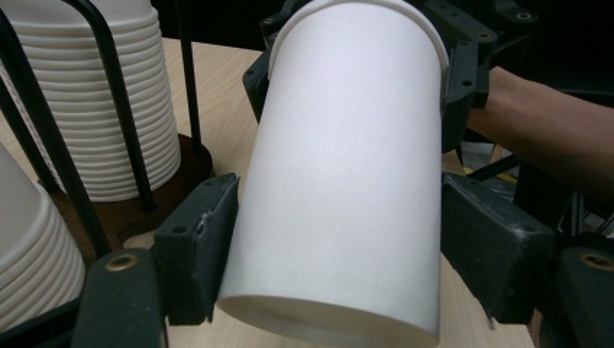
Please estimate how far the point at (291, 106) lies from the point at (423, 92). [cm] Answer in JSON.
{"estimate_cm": 3.7}
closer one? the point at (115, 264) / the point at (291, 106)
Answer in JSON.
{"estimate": "point at (115, 264)"}
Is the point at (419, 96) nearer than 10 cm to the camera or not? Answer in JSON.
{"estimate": true}
